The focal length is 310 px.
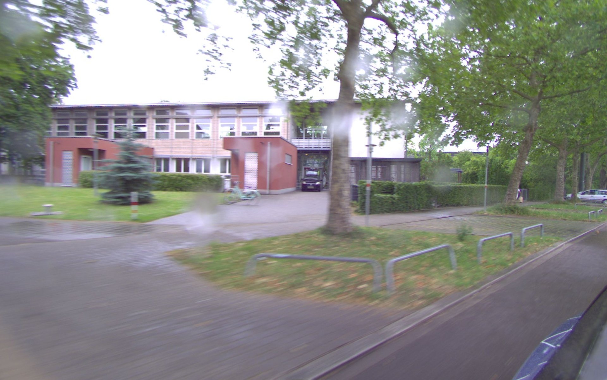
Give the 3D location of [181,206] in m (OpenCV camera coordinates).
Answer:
(-5.17, 0.85, 13.80)

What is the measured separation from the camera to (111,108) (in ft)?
110

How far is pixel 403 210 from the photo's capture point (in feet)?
54.7

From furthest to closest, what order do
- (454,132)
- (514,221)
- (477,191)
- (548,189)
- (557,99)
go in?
1. (548,189)
2. (477,191)
3. (557,99)
4. (454,132)
5. (514,221)

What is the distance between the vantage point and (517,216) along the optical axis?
15.6m

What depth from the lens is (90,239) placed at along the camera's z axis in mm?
7115

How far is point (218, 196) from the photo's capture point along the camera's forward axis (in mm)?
18444

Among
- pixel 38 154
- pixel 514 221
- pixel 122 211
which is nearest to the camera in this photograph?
pixel 122 211

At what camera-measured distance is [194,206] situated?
13.9 m

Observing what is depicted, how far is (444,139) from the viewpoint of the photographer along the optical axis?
54.4ft

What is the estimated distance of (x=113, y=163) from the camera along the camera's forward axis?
13970 mm

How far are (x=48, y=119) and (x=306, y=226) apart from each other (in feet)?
103

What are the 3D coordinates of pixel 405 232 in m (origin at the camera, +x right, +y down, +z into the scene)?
(2.95, 1.24, 8.69)

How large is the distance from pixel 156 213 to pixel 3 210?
222 inches

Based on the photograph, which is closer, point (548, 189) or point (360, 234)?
point (360, 234)

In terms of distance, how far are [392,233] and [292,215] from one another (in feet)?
16.4

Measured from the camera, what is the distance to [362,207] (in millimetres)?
14663

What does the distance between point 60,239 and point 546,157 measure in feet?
168

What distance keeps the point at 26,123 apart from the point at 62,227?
2369 cm

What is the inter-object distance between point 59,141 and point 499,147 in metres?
40.8

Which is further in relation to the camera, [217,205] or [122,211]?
[217,205]

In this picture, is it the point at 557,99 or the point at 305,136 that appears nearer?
the point at 557,99

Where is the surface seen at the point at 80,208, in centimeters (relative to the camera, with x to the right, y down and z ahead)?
(-863, 85, 1235)
